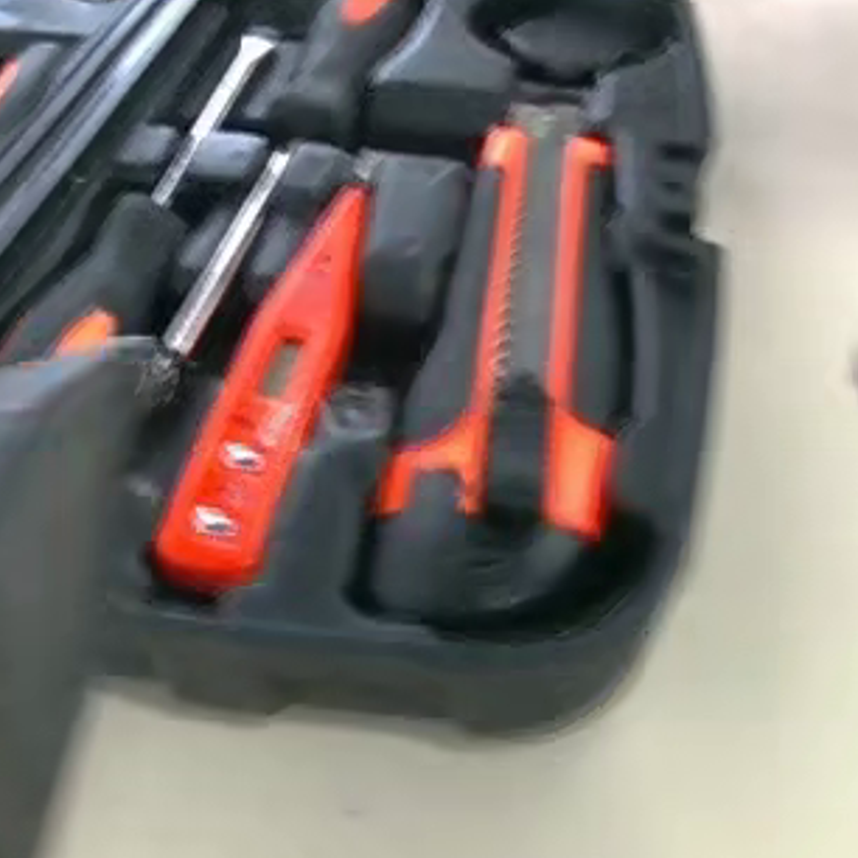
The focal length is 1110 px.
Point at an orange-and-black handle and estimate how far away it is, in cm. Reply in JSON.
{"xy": [497, 478], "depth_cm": 18.3}
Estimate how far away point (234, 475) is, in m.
0.183
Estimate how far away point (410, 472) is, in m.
0.186
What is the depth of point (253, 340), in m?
0.207
